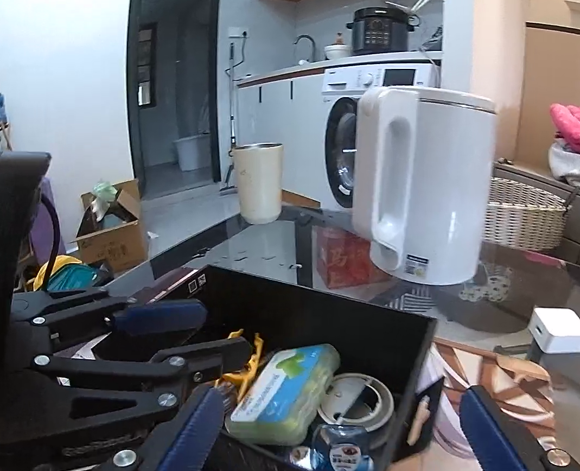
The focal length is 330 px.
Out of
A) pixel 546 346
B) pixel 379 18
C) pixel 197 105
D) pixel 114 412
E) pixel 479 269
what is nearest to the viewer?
pixel 114 412

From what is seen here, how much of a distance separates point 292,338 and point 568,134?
3.878 ft

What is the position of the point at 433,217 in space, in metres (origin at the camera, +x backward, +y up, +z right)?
(-0.336, 0.023, 0.152)

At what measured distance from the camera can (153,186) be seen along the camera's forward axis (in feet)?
9.30

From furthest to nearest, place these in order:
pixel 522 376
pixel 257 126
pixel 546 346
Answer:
pixel 257 126 > pixel 546 346 > pixel 522 376

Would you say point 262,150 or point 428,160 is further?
point 262,150

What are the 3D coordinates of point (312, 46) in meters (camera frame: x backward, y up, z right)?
(-2.321, 1.503, 0.113)

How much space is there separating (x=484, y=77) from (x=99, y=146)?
1772 mm

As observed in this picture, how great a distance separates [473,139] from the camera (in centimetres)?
30.0

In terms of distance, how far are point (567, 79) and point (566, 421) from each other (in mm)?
1525

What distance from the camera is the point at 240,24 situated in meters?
2.25

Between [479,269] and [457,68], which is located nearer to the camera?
[479,269]

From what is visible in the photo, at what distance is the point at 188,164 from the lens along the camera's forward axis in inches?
139.23

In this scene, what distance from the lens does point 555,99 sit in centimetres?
103.6

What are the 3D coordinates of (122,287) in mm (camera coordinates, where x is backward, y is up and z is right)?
(-393, -57, -220)

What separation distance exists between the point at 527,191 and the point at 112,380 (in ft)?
4.01

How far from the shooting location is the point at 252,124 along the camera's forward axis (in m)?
2.37

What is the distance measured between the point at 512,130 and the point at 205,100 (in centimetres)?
339.2

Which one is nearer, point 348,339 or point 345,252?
point 348,339

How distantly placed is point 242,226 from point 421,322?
417 millimetres

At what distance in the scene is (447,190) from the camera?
32.2 cm

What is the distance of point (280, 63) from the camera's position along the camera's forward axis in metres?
2.54

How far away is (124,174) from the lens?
163.9cm
